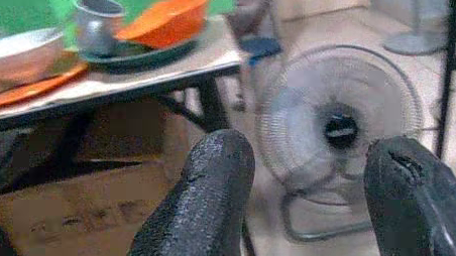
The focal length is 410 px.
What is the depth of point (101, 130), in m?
0.871
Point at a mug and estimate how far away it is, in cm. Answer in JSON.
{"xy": [97, 15], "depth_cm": 66.7}
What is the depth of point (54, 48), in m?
0.685
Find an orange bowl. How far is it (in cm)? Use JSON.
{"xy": [172, 20], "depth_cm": 64.1}
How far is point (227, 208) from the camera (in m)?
0.067
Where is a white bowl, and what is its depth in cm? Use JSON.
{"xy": [21, 57], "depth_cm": 63.8}
